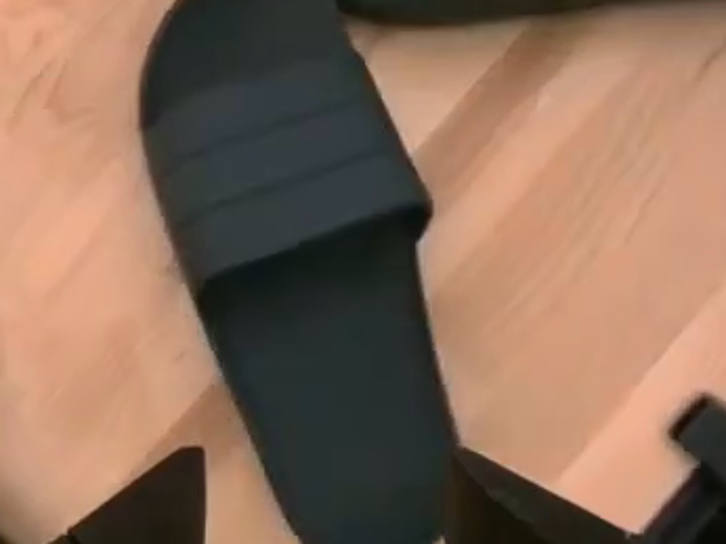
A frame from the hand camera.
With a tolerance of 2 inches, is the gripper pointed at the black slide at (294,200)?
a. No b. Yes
b
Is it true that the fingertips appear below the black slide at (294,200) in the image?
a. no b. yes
b
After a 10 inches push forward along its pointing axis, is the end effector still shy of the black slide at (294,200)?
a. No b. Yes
a
